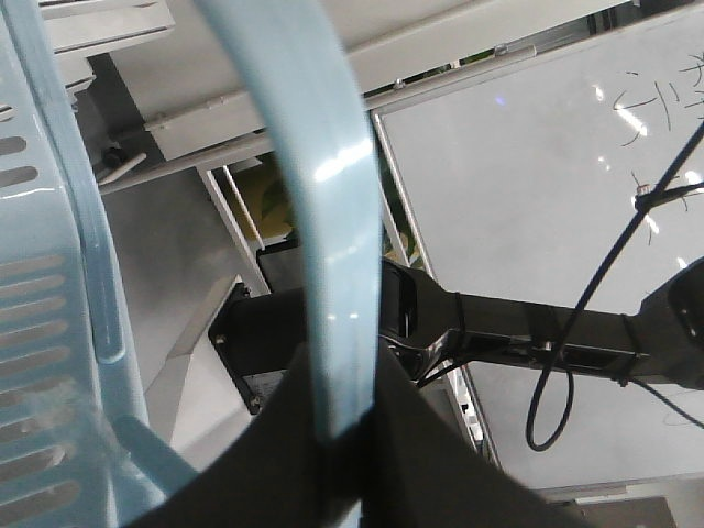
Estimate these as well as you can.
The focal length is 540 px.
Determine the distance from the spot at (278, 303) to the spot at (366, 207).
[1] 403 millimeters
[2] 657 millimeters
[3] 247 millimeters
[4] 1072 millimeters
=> 1
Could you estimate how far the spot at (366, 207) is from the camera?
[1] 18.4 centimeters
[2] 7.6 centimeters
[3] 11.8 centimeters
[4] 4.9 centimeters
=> 2
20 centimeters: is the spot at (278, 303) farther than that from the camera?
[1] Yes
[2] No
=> 1
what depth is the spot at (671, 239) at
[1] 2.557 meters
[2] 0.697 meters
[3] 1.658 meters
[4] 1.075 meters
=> 4
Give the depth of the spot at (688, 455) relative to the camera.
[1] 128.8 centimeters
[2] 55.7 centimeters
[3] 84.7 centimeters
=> 1
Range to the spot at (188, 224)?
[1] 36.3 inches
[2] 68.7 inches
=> 2
